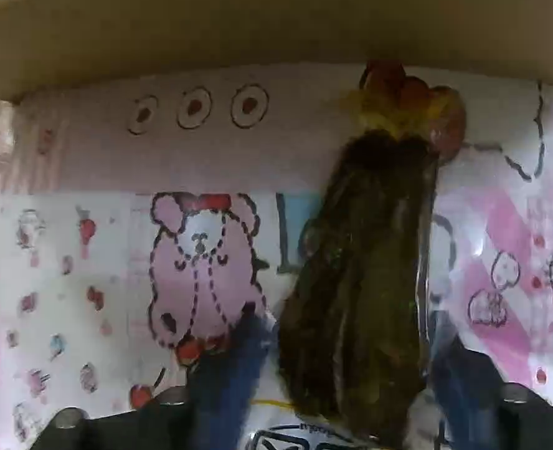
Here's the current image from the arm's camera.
1. I wonder if the surface at 473,35 is further away from the camera than the surface at 451,59. Reply YES or NO.
NO
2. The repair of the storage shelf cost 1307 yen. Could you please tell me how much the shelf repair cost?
The shelf repair cost 1307 yen.
3. Compute the depth of the surface at 208,366 in camera coordinates. Report lengths in cm.
Estimated at 9.4 cm.
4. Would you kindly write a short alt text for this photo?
A dark, glossy object with a red and yellow end lies on a surface printed with cartoon drawings, near a gripper's fingers.
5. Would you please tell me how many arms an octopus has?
An octopus has eight arms.
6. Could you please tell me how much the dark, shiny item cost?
I can't tell from the photo.
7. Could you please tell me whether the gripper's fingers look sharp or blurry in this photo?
Blurry
8. The point seen at 360,289 further away than the surface at 151,149? Reply YES or NO.
NO
